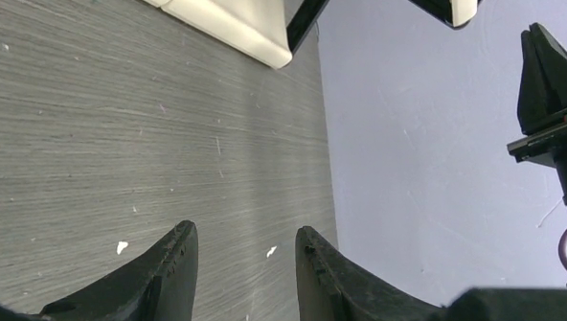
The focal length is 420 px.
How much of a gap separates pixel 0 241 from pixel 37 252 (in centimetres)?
2.1

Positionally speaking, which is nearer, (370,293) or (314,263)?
(370,293)

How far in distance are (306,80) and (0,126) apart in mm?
512

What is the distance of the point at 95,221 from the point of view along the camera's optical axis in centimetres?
23.9

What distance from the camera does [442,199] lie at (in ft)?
2.23

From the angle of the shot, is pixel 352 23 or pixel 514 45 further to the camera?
pixel 352 23

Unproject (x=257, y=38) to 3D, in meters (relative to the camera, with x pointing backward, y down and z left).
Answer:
(-0.436, -0.126, 0.028)

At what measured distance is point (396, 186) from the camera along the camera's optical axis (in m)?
0.71

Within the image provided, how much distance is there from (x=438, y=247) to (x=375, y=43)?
35.4cm

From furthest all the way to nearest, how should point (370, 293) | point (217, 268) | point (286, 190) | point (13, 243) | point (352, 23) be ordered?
point (352, 23) > point (286, 190) > point (217, 268) > point (13, 243) > point (370, 293)

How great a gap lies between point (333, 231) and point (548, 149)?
415 millimetres

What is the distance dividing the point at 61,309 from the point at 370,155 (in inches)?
26.87

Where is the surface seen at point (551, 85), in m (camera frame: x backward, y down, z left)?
(-0.337, -0.057, -0.206)

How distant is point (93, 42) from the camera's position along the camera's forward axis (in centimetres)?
25.7

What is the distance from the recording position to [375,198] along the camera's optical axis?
0.72 metres

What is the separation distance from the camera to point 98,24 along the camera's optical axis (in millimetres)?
263

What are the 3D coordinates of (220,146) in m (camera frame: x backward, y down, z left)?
(-0.388, -0.013, 0.060)

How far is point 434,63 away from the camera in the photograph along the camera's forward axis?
2.261ft

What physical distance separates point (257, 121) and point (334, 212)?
1.027 ft

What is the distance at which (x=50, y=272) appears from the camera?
0.676 feet

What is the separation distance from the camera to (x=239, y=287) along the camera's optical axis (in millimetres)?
389

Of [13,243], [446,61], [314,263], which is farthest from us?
[446,61]

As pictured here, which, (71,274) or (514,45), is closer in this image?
(71,274)
